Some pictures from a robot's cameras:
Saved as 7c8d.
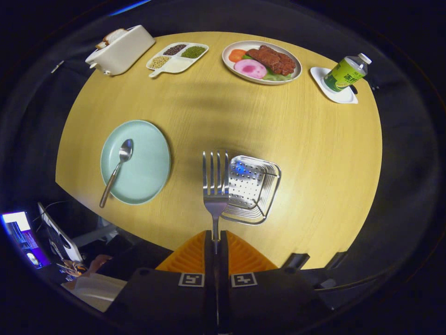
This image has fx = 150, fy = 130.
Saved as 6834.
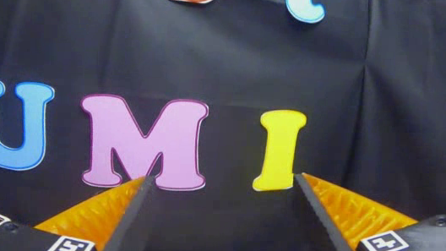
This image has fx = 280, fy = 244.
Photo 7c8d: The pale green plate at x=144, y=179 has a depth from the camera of 32 centimetres.
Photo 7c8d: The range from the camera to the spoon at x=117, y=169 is 31 centimetres.
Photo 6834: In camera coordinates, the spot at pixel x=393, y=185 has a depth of 70 centimetres.
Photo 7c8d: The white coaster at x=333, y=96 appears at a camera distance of 28 centimetres.
